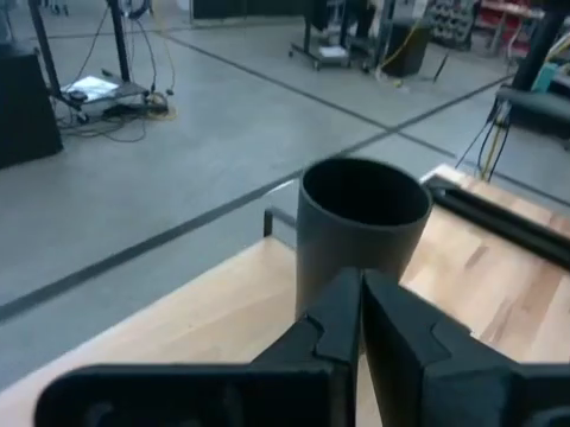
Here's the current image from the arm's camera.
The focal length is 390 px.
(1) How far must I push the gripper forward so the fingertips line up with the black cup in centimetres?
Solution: 14 cm.
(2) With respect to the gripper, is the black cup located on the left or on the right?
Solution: Right.
